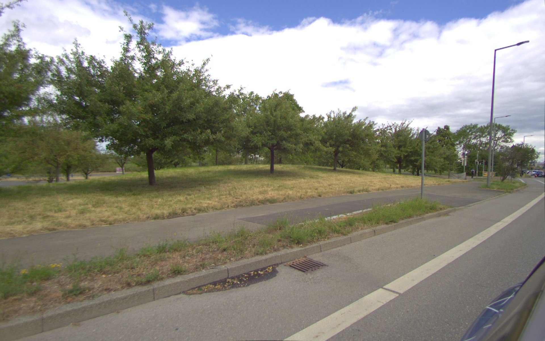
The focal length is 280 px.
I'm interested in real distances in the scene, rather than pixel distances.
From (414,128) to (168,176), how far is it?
28926 mm

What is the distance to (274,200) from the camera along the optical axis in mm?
10627

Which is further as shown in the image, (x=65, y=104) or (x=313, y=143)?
(x=313, y=143)

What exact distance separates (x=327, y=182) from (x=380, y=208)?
28.4 feet

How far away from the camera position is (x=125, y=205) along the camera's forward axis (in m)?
8.35

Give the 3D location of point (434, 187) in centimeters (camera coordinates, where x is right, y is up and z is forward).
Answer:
(1148, -133, 1956)

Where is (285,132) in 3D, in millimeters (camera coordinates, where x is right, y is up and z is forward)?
(1035, 2050, 17268)

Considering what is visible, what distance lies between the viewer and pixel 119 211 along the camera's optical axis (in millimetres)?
7537

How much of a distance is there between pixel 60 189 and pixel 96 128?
11.6 ft

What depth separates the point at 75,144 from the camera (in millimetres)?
20068

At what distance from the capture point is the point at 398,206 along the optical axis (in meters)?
8.80

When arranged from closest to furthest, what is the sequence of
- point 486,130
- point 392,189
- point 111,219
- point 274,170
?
point 111,219 < point 392,189 < point 274,170 < point 486,130

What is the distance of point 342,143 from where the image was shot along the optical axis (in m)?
22.1

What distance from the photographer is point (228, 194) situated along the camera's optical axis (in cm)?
1100

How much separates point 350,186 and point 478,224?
807 cm

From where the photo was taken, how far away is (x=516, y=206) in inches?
457

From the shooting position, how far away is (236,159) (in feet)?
162

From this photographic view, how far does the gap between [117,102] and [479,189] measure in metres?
22.2

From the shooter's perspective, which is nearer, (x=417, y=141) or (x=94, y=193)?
(x=94, y=193)

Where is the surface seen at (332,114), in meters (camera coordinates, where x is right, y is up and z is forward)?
(5.71, 4.50, 25.20)

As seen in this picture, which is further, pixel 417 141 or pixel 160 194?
pixel 417 141

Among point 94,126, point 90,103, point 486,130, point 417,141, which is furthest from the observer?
point 486,130

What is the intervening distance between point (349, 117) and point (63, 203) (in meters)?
19.6
